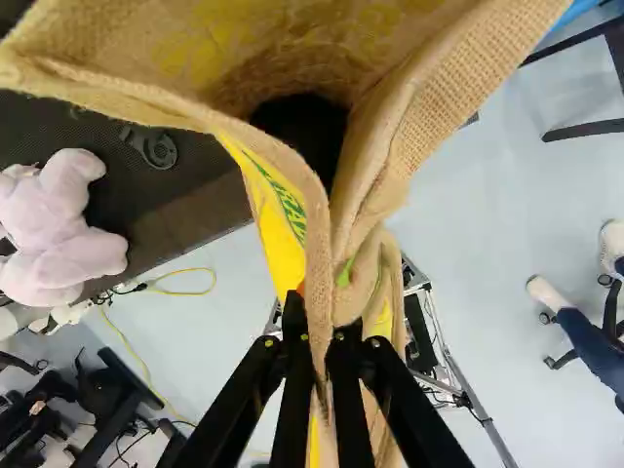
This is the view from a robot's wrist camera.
farther from lens, the surface at (x=470, y=428) or the surface at (x=480, y=134)	the surface at (x=470, y=428)
farther from viewpoint the surface at (x=544, y=73) vs the surface at (x=533, y=356)	the surface at (x=533, y=356)
distance from camera to the surface at (x=507, y=271)	1.25 meters
the surface at (x=203, y=336)/the surface at (x=508, y=216) farther from lens	the surface at (x=203, y=336)
